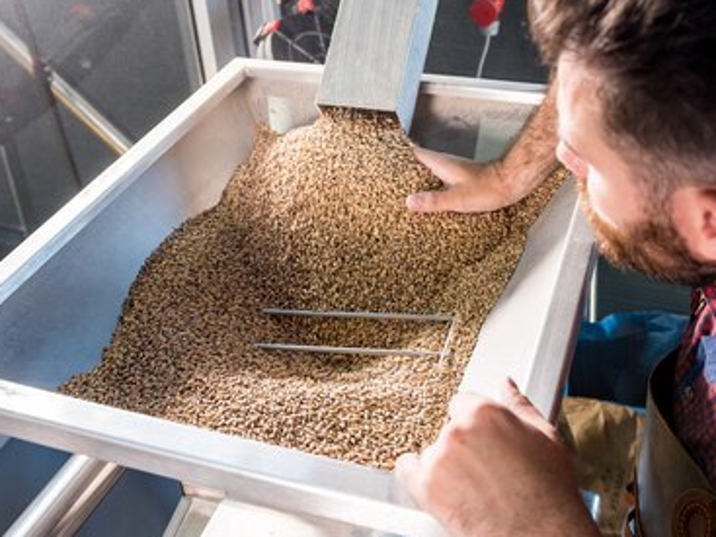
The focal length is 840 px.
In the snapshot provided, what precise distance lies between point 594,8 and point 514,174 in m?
0.48

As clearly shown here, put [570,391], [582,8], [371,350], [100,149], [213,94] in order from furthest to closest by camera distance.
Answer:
1. [100,149]
2. [570,391]
3. [213,94]
4. [371,350]
5. [582,8]

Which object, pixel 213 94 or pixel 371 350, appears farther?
pixel 213 94

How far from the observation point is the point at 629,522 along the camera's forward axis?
42.1 inches

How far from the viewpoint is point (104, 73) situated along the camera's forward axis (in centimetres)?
177

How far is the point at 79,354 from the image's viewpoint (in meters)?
1.01

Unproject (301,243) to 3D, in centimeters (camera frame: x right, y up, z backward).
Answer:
(-8, 3, -116)

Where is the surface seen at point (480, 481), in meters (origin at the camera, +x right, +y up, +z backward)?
(0.10, -0.17, -0.68)

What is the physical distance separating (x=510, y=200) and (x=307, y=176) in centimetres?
28

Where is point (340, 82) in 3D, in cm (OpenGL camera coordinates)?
(-2, 26, -118)

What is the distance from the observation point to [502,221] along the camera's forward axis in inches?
45.6

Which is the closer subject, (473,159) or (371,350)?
(371,350)

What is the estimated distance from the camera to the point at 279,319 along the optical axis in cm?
113

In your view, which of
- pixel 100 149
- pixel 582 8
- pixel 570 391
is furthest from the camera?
pixel 100 149

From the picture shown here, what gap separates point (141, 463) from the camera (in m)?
0.76

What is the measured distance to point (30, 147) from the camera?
172 centimetres

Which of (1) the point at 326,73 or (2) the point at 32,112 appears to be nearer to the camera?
(1) the point at 326,73

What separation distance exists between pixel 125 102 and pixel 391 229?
35.3 inches

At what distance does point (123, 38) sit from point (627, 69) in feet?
4.30

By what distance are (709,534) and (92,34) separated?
4.69ft

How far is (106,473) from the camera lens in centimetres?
110

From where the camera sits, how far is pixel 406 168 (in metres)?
1.16

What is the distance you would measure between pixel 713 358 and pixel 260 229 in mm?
629
